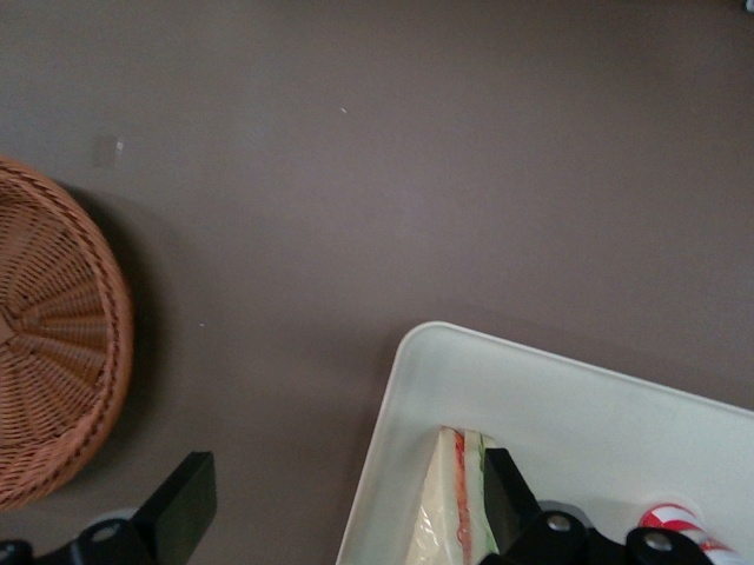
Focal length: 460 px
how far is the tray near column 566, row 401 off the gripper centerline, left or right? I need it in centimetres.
Right: 16 cm

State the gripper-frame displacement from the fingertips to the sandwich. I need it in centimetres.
Right: 7 cm, then down: 16 cm, then forward: 18 cm

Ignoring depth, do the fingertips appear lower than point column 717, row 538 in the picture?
No

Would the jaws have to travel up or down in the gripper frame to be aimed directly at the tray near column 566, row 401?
Down

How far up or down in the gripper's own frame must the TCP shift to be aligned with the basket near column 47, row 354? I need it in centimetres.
Down: 4 cm

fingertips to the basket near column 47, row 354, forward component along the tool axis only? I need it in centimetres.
About 23 cm

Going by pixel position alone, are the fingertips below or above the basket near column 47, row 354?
Below

